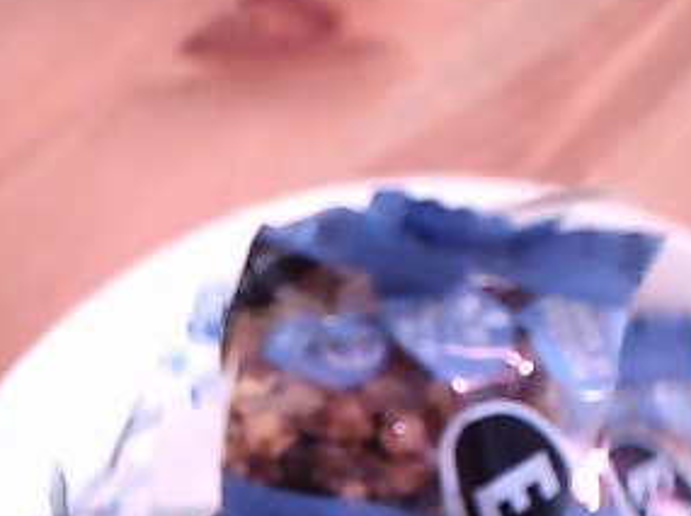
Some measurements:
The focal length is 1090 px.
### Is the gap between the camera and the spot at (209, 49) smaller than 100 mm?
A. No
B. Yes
A

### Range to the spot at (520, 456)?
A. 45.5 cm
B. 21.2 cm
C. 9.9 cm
C

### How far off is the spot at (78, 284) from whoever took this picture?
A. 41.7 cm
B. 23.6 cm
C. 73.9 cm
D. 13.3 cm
B

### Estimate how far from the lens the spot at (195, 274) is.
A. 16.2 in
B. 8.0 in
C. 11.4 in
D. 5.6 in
B

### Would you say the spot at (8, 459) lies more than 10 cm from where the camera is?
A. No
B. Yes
B

